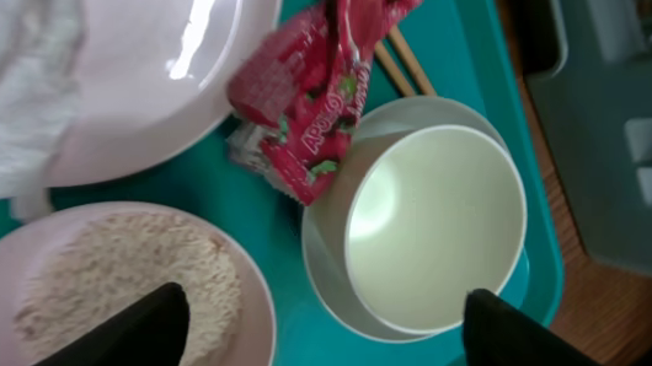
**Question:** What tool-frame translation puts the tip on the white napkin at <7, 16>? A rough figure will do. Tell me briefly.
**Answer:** 11cm left, 6cm up and 8cm forward to get there.

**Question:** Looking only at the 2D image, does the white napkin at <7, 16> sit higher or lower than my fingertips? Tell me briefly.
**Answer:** The white napkin at <7, 16> is higher in the 2D image.

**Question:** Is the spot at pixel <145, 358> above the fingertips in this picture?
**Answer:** No.

